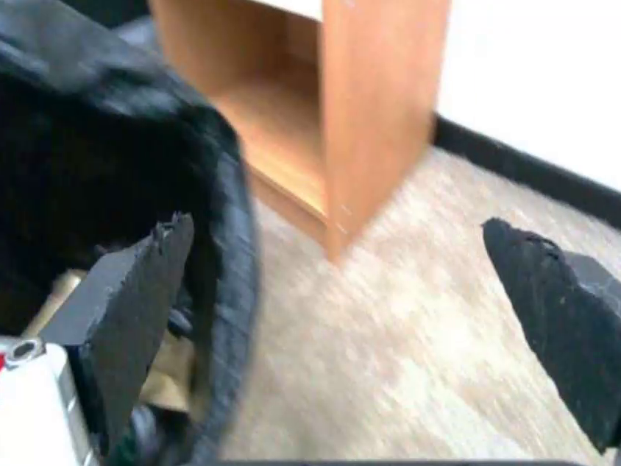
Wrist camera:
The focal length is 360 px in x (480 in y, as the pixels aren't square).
From the viewpoint of this photo, the spot at pixel (572,167) is 574 mm away.
The distance between the lens and the spot at pixel (313,281) is 533 mm.
Measured point to point, the spot at pixel (373,175) and the spot at pixel (313,281) are 160 mm apart.
